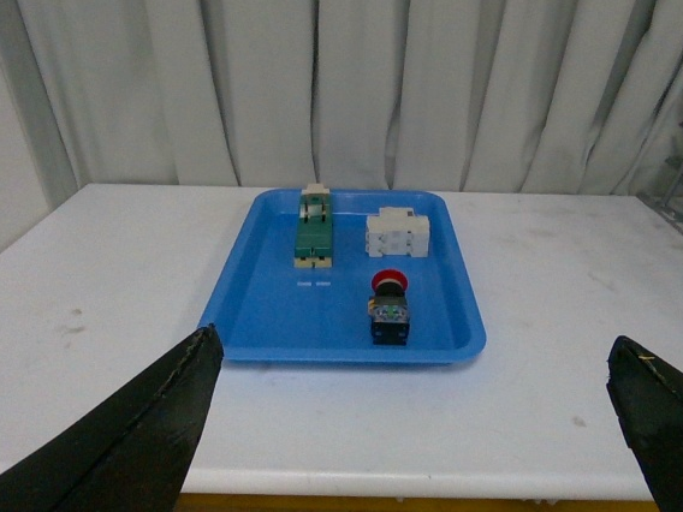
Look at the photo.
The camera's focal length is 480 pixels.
**Question:** Please say distance from gripper finger tip until the button near (388, 307).
[1] 26 centimetres [2] 18 centimetres [3] 51 centimetres [4] 36 centimetres
**Answer:** [4] 36 centimetres

